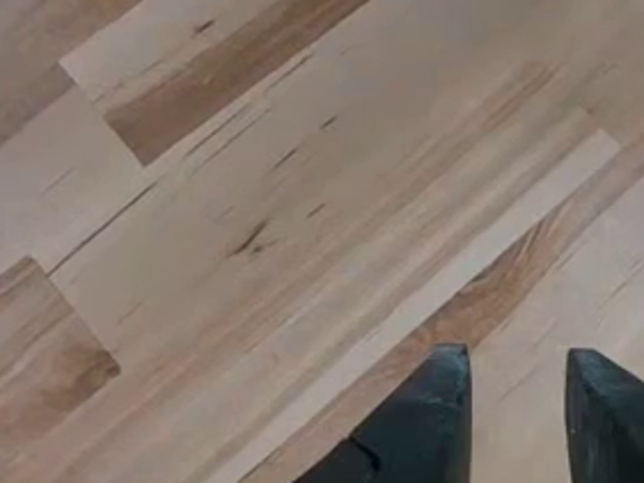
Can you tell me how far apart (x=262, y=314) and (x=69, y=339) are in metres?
0.05

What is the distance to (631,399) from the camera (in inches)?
3.18

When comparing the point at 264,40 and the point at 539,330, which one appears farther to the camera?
the point at 264,40

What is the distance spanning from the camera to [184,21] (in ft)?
0.79

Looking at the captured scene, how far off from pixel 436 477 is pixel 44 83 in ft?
0.68

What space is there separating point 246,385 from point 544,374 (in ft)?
0.27

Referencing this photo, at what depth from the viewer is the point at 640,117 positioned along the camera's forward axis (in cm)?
21.8

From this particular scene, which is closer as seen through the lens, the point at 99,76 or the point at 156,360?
the point at 156,360

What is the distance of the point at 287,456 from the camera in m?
0.21

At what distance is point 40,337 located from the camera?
22.2cm

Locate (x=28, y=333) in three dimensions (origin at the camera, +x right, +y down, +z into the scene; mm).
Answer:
(-80, 26, 222)

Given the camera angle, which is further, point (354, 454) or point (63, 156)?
point (63, 156)

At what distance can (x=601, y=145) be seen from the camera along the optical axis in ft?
0.71

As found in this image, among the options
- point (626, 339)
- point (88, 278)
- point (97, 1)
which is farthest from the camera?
point (97, 1)

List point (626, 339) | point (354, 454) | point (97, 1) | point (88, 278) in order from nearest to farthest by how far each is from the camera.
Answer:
point (354, 454) → point (626, 339) → point (88, 278) → point (97, 1)

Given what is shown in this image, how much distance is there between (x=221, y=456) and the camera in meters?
0.21

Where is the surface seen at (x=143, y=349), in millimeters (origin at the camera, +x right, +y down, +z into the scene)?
(-48, 30, 218)

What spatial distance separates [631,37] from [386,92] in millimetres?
81

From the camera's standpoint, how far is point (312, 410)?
0.21 meters

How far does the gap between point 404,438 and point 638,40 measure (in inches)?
7.66

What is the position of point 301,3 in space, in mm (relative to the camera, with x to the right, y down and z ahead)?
(-5, -74, 239)

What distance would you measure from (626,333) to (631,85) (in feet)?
0.26

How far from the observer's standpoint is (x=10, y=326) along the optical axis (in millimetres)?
224
